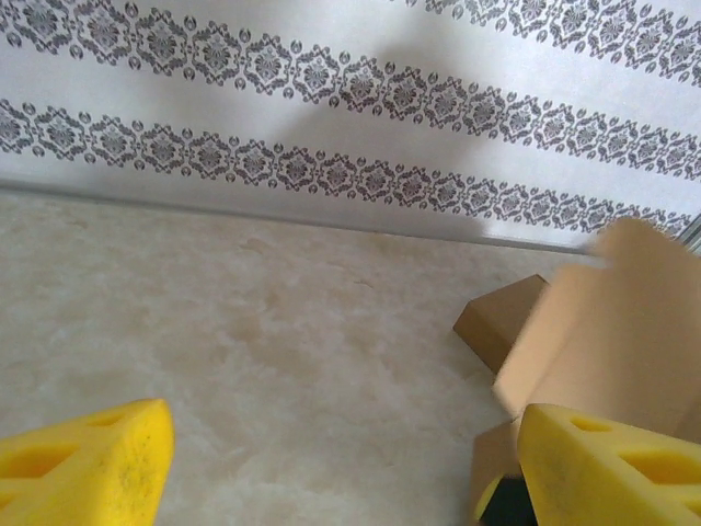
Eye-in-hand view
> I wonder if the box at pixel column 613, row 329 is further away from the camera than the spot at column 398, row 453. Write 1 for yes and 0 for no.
0
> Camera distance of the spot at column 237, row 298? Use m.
0.503 meters
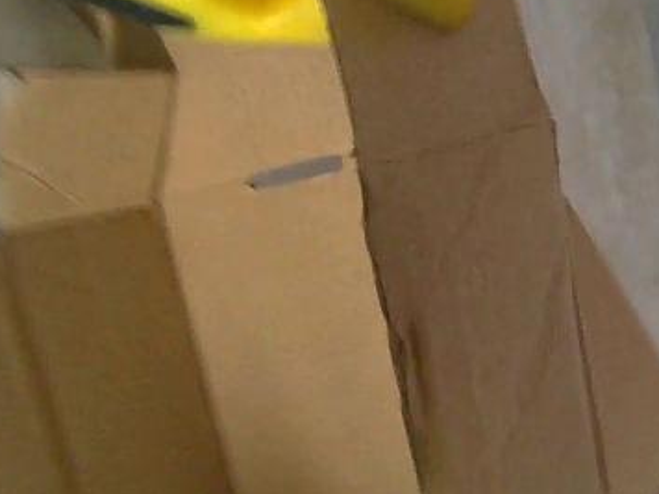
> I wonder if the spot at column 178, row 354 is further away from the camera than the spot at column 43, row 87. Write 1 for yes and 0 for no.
1
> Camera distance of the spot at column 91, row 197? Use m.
0.217 meters
